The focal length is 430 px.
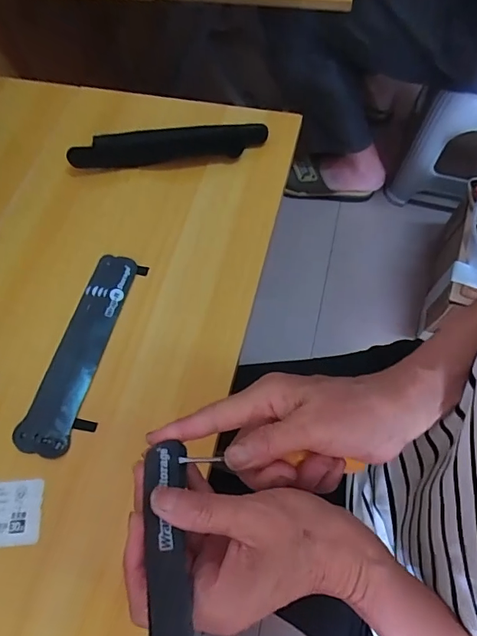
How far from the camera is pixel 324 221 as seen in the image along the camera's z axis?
1.058 meters

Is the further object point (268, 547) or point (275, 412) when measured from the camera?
point (275, 412)

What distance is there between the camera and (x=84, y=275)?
0.482m

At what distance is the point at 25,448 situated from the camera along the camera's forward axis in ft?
1.223

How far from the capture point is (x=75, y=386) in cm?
39.2

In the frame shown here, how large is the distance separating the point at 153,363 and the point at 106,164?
242 millimetres

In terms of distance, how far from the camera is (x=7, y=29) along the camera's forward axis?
766 millimetres

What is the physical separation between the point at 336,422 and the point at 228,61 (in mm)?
1046

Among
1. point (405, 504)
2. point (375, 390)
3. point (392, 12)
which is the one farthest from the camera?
point (392, 12)

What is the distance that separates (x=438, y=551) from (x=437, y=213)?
967mm

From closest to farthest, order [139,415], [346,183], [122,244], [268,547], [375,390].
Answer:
[268,547] < [375,390] < [139,415] < [122,244] < [346,183]

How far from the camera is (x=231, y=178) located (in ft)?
1.680

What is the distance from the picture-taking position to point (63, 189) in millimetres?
503

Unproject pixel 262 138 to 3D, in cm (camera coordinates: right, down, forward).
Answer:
(2.9, -21.1, 50.8)

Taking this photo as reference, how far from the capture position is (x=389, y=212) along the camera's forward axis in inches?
41.99

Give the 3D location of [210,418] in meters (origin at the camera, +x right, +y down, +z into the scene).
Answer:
(-0.016, 0.059, 0.252)

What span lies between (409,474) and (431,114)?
0.796 m

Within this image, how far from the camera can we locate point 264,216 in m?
0.545

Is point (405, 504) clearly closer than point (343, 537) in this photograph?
No

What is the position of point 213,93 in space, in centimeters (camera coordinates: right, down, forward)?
(-6.7, -59.9, 115.0)

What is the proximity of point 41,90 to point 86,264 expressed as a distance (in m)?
0.283

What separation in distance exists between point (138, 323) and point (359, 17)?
2.105ft
